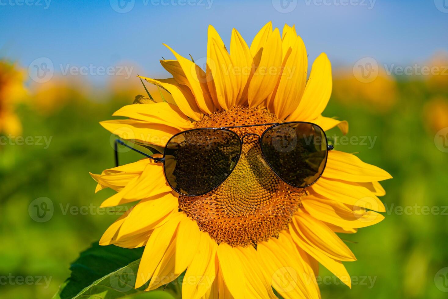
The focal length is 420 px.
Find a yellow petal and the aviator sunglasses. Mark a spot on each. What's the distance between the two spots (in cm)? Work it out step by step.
Yellow petal: pixel (339, 213), depth ≈ 35.9 cm
Aviator sunglasses: pixel (224, 154), depth ≈ 33.2 cm
Gap across the image ≈ 11.2 cm
Depth gap = 35.9 − 33.2 = 2.7 cm
Total distance = √(gap across the image² + depth gap²) = √(11.2² + 2.7²) = 11.5 cm
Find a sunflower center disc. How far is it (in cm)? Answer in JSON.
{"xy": [244, 189], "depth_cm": 34.6}
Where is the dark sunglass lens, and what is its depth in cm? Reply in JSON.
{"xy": [200, 160], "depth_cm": 33.1}
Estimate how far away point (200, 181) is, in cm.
33.0
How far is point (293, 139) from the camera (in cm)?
34.6
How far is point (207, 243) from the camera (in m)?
0.332
